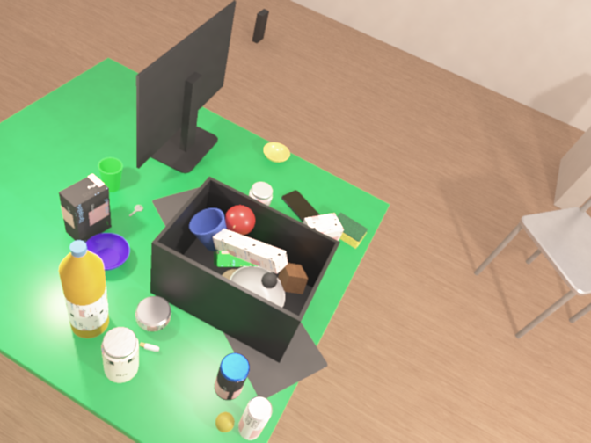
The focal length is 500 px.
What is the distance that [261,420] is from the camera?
1013mm

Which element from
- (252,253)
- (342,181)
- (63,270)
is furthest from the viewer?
(342,181)

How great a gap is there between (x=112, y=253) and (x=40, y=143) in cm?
47.7

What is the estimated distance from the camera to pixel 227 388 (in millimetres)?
1097

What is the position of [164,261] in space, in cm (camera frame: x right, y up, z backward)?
(-30.4, -9.3, -114.4)

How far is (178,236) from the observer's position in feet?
4.12

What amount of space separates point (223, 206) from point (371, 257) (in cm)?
143.3

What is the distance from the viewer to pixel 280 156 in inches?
67.91

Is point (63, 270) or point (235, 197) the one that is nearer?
point (63, 270)

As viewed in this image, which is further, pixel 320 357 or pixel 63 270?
pixel 320 357

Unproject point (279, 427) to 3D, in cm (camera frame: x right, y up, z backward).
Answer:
(-6.5, -81.0, -194.7)

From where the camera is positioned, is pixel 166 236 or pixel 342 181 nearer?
pixel 166 236

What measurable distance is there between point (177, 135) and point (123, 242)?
0.48 metres

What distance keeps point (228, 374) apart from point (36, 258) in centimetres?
60.5

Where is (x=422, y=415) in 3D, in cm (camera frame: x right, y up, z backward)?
(53.9, -82.4, -212.8)

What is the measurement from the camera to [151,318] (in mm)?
1197

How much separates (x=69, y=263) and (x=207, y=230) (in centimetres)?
39.2

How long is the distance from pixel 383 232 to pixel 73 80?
5.665 ft

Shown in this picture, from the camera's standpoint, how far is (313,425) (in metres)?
1.99

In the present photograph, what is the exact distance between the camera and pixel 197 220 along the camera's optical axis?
4.152 ft

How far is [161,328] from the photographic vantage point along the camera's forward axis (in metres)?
1.21

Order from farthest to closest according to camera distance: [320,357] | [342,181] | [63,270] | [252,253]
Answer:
1. [342,181]
2. [320,357]
3. [252,253]
4. [63,270]

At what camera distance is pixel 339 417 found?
203.2cm
